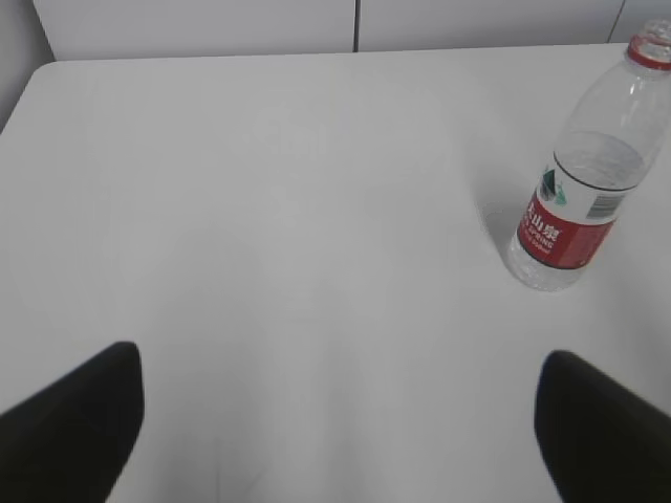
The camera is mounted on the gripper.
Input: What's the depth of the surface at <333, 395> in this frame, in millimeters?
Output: around 370 millimeters
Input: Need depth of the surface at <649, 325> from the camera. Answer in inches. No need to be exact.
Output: around 16 inches
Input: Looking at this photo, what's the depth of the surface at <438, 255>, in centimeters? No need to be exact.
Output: around 46 centimeters
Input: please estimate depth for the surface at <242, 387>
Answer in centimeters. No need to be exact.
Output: around 37 centimeters
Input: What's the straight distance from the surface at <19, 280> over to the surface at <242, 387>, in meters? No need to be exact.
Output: around 0.22 meters
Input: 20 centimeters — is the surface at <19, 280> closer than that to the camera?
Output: nope
